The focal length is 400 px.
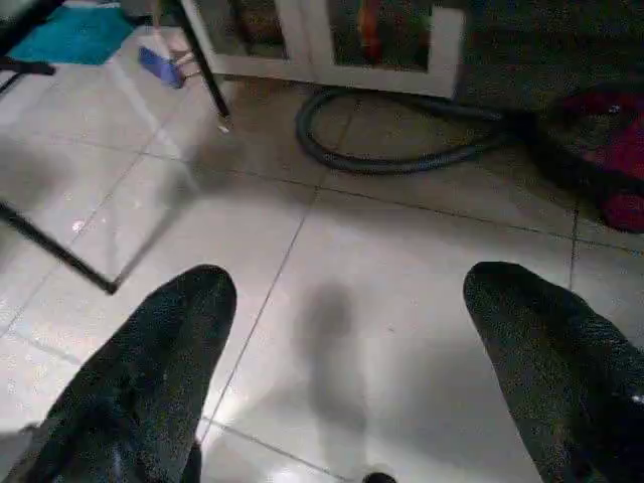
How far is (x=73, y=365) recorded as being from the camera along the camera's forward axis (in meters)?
0.813

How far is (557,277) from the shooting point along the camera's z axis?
0.763 metres

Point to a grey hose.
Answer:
(403, 152)

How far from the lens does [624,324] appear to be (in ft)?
2.291
